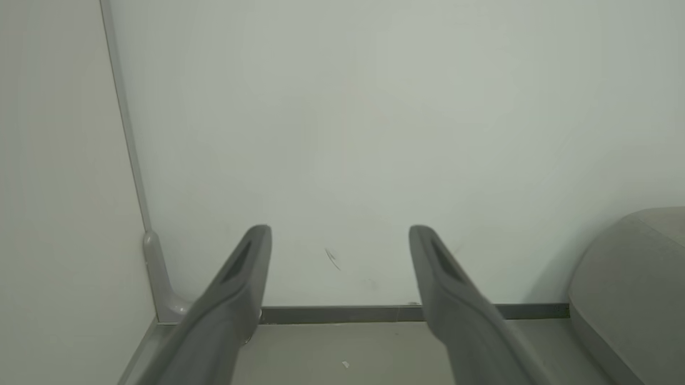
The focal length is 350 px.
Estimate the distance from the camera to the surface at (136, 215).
I'd say 59.7 cm.

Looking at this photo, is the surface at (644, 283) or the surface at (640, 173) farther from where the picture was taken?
That would be the surface at (640, 173).

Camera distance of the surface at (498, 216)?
Maybe 69.8 cm.

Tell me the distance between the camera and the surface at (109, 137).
The depth is 50.9 cm.

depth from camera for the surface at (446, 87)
The surface at (446, 87) sits about 57.7 cm away.

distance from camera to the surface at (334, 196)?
It's 65.4 cm away.

